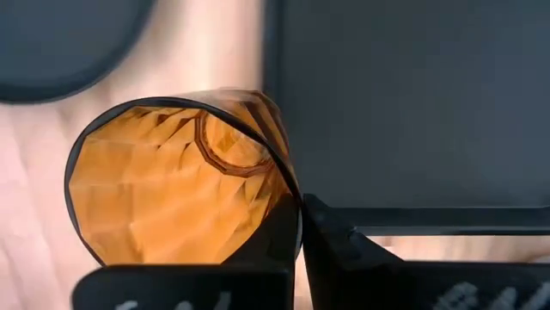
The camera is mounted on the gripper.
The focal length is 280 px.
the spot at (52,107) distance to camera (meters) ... 0.253
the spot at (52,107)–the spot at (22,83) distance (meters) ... 0.029
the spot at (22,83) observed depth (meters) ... 0.231
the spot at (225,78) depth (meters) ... 0.251
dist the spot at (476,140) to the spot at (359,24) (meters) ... 0.164
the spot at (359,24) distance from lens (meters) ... 0.238
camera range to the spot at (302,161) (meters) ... 0.272
